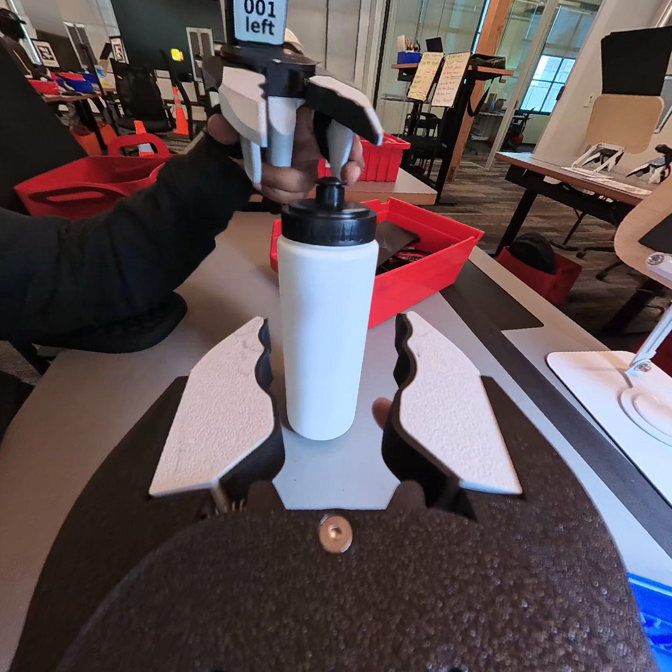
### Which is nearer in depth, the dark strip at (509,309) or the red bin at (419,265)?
The red bin

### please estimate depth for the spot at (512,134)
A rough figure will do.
~491 cm

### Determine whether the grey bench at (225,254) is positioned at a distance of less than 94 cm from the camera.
Yes

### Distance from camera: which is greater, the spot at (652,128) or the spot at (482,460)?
The spot at (652,128)

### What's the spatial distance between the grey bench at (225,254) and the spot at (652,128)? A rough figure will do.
~203 cm

